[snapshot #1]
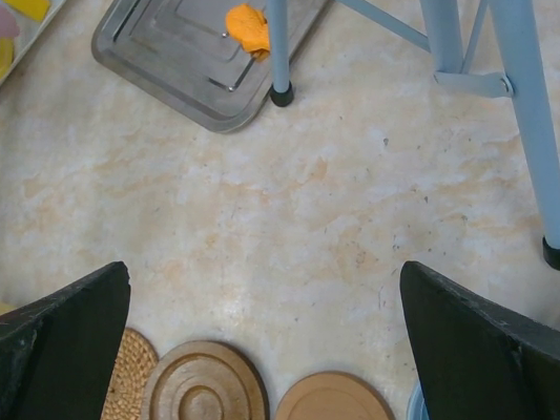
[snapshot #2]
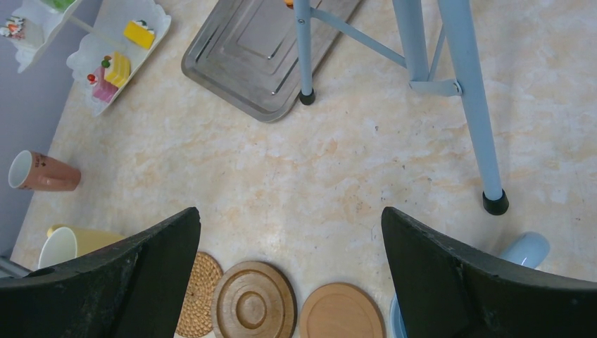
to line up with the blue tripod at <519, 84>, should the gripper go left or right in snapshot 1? Right
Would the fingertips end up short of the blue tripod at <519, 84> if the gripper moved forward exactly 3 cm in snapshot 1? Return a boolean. True
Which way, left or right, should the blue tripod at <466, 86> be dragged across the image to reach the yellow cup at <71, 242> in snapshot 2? Left
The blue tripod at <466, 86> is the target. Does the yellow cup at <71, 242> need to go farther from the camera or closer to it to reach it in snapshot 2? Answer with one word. Closer
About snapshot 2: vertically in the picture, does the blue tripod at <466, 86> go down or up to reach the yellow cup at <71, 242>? Down
